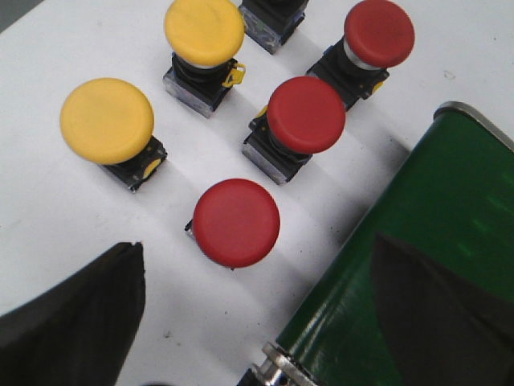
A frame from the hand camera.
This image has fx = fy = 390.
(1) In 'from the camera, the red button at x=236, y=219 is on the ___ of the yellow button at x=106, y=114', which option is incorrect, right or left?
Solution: left
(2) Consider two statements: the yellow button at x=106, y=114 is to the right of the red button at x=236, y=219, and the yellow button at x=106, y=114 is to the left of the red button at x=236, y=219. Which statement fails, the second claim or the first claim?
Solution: the first claim
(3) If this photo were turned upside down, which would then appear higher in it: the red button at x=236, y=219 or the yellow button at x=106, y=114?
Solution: the red button
